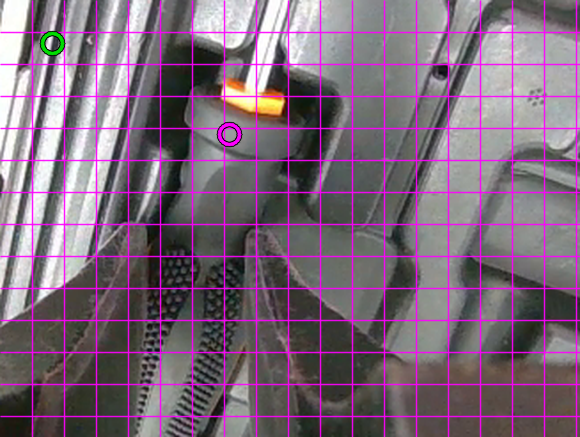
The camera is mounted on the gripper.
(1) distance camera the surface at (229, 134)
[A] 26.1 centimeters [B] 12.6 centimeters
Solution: B
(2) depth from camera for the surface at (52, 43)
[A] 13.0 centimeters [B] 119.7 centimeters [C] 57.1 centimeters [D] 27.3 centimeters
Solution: A
